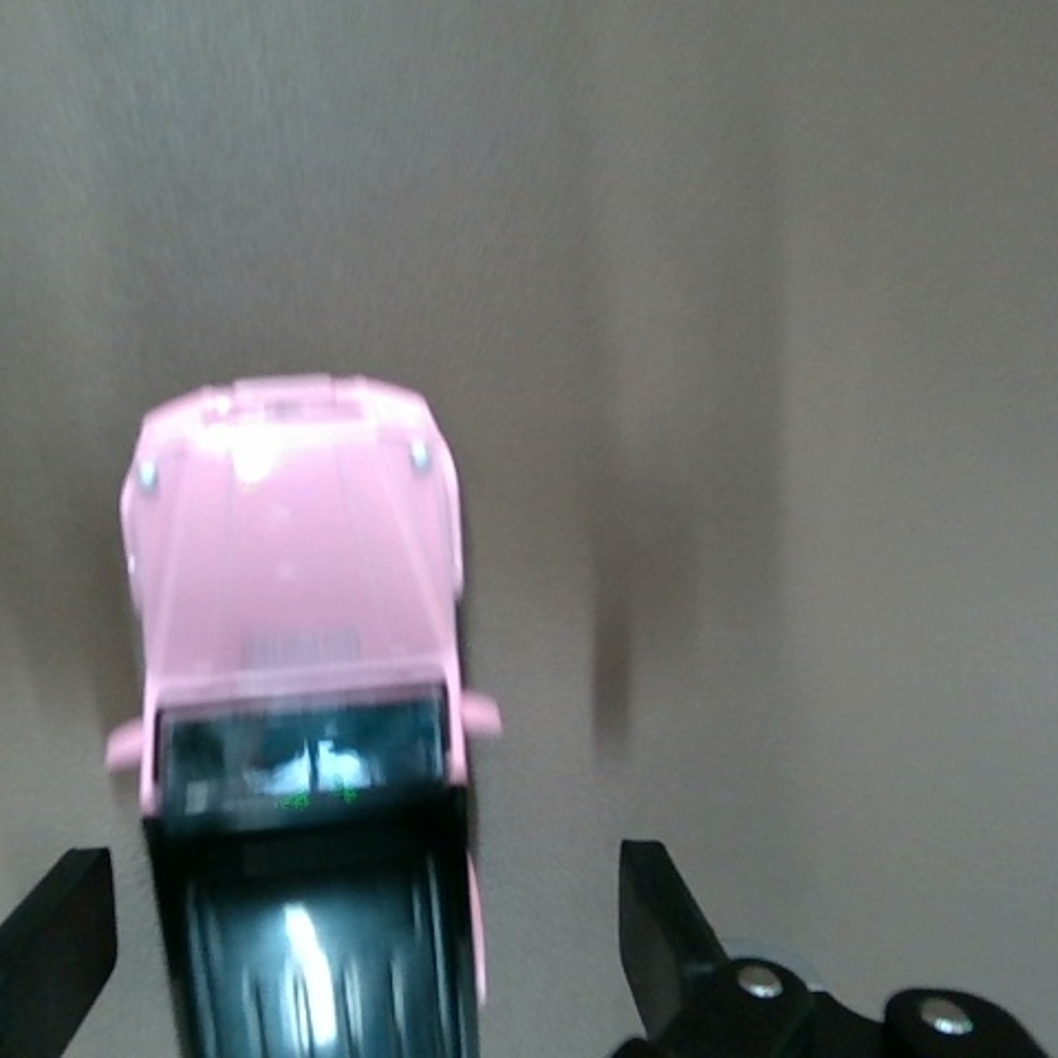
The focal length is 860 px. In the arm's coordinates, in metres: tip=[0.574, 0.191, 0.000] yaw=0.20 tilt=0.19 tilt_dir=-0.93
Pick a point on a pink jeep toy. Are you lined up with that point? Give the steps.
Pink jeep toy: at (298, 743)
Spot straight below the gripper: (372, 861)
Error right in the picture ≈ -0.010 m
Error up in the picture ≈ 0.038 m
Picture right, in the arm's axes = (cos(yaw), sin(yaw)) = (cos(0.20), sin(0.20)) = (0.980, 0.199)
Picture up, in the arm's axes = (-sin(yaw), cos(yaw)) = (-0.199, 0.980)
Move = error right × picture right + error up × picture up = -0.010 × (0.980, 0.199) + 0.038 × (-0.199, 0.980) = (-0.017, 0.035) m
Target = tip + move = (0.574, 0.191) + (-0.017, 0.035) = (0.557, 0.226) m
Distance to move = √((-0.017)² + 0.035²) = 0.039 m
Lined up (within 0.02 m)? 0.039 ≥ 0.02, so no
